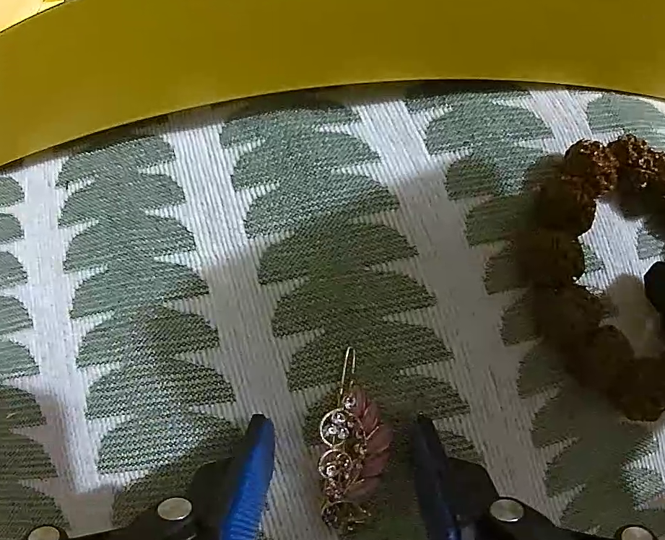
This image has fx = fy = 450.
I'm wondering how far pixel column 45, row 377 is from pixel column 328, row 56. Use m. Answer: 0.130 m
At what distance from the camera does pixel column 278, row 420 appear? Use m. Answer: 0.117 m
distance camera pixel column 328, row 56
Use m. Answer: 0.123 m
Is distance camera to pixel column 45, row 377 smaller than 0.3 m? Answer: yes
